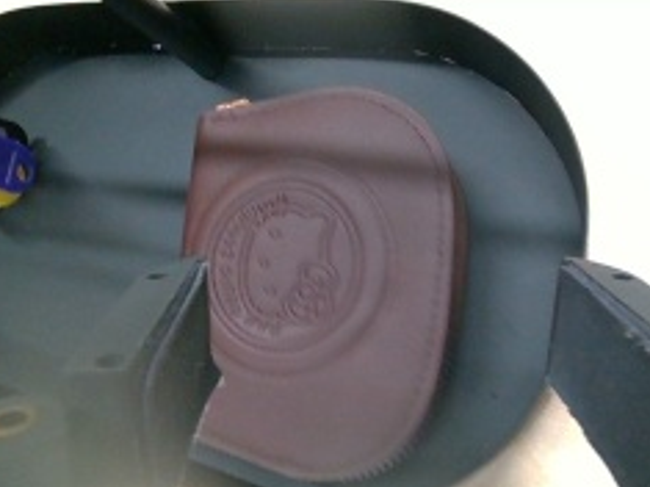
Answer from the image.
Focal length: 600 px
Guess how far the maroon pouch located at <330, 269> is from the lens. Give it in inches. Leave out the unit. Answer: 7
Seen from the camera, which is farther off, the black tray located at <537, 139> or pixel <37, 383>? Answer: pixel <37, 383>
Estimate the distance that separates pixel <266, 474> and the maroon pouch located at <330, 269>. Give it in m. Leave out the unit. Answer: 0.07
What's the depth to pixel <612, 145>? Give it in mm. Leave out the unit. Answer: 172
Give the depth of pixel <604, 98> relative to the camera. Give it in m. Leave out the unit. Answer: 0.18
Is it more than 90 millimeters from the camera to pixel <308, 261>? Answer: Yes
